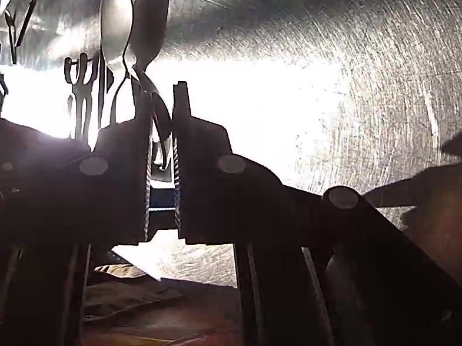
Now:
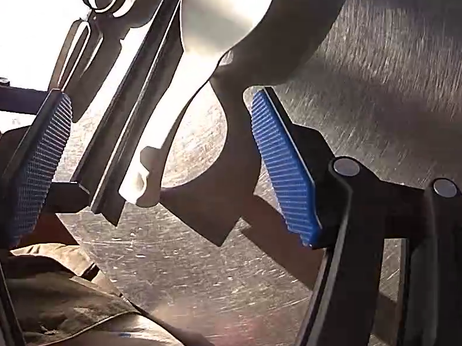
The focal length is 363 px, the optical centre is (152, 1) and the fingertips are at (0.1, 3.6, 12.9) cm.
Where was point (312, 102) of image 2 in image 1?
[177, 50]
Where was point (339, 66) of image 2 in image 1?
[181, 19]
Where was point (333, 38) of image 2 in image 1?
[174, 7]
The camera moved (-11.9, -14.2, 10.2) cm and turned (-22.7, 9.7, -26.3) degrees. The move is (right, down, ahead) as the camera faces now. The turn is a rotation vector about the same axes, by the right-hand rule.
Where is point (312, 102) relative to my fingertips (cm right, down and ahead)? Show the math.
Match in image 1: (177, 50)
Lens distortion: large, but it has little effect on this depth
Corrected for the turn = (177, 50) rotated by (22.7, -9.7, 26.3) degrees = (125, -100)
Parallax in y = -100 − 102 = -202 px
Pixels from centre = -100 − 1 = -101 px
Depth = (focal length × move down − pixels from centre × move ahead) / parallax = (363 × (-14.2) − (-101) × 10.2) / (-202) = (-5154.6 − (-1030.2)) / (-202) = -4124.4 / (-202) = 20.4 cm
Right of the camera ≈ 10.0 cm
Down from the camera ≈ 6.2 cm
Offset = (right, down, depth) − fingertips = (10.0, 6.2, 20.4) − (0.1, 3.6, 12.9) = (9.9, 2.6, 7.5) cm
Is that point where the fingertips would close? no
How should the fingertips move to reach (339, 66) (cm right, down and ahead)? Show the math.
Match in image 1: (181, 19)
Lens distortion: too large to triangulate
Depth ≈ 19.1 cm
Right of the camera ≈ 11.1 cm
Down from the camera ≈ 3.8 cm
Offset = (right, down, depth) − fingertips = (11.1, 3.8, 19.1) − (0.1, 3.6, 12.9) = (11.0, 0.2, 6.2) cm
Is that point where the fingertips would close? no
